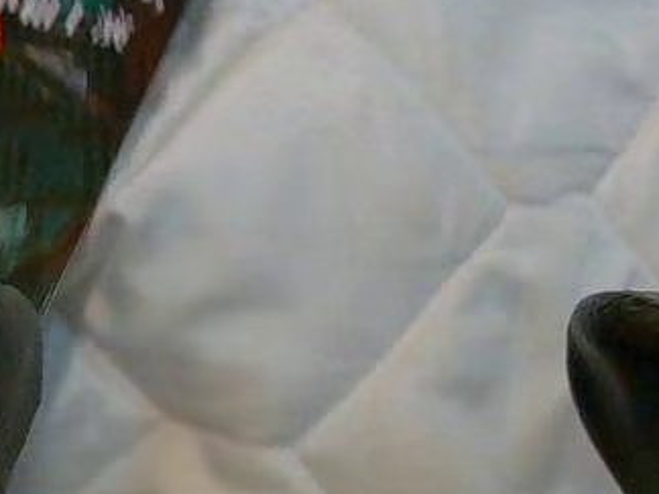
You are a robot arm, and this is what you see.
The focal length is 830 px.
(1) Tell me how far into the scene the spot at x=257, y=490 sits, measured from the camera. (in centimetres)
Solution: Around 20.9 centimeters.
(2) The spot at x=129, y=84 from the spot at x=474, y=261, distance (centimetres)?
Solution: About 9.9 centimeters, straight-line.
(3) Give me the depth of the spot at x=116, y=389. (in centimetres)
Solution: I'd say 19.7 centimeters.
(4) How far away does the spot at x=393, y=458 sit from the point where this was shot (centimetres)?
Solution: Depth: 21.3 centimeters.
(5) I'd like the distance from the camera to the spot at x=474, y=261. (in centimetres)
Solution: It's about 21.7 centimeters away.
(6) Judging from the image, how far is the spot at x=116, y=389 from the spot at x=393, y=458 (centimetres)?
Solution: Approximately 7.2 centimeters.
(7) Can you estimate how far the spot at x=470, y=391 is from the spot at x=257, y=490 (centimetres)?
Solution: 6.0 centimeters
